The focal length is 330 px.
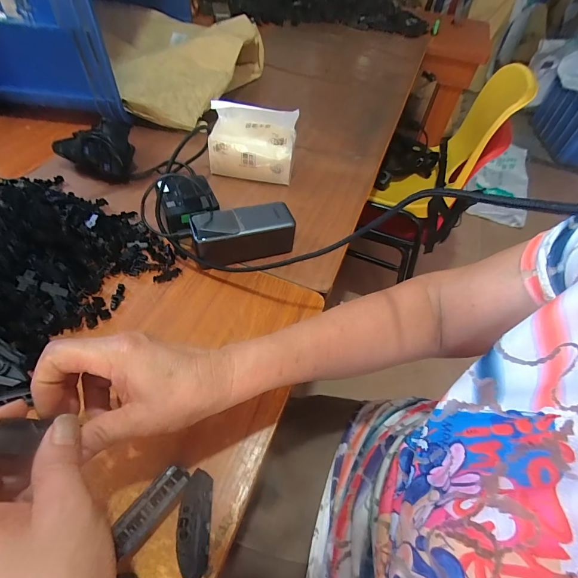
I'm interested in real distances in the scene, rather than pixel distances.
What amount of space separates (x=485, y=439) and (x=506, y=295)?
0.106 metres

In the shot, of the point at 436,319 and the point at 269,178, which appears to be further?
the point at 269,178

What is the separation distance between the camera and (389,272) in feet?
3.301

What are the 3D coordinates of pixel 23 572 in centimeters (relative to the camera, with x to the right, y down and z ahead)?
(-11.9, 12.7, 15.0)

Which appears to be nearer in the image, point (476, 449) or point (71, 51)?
point (476, 449)

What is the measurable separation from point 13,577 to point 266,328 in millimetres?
271

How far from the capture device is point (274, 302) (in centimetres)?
41.0

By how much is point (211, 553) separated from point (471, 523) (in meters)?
0.193

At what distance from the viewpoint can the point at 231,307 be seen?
15.85 inches

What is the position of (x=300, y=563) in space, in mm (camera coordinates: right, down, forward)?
(12, 282, 343)

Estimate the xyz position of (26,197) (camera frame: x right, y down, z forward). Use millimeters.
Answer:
(-325, -113, 414)

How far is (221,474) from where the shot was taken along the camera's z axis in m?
0.293

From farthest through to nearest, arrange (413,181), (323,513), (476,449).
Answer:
1. (413,181)
2. (323,513)
3. (476,449)

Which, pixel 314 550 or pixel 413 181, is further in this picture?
pixel 413 181

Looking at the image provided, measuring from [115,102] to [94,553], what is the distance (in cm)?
66.2

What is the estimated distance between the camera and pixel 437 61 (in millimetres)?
1218

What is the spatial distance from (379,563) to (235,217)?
36.8 centimetres

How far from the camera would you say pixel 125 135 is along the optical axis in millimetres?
517

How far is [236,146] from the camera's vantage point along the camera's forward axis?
0.522m

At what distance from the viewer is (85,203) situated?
17.74 inches

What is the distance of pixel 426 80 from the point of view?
198.1cm

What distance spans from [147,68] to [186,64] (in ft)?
0.241

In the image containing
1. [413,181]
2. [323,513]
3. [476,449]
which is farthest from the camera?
[413,181]
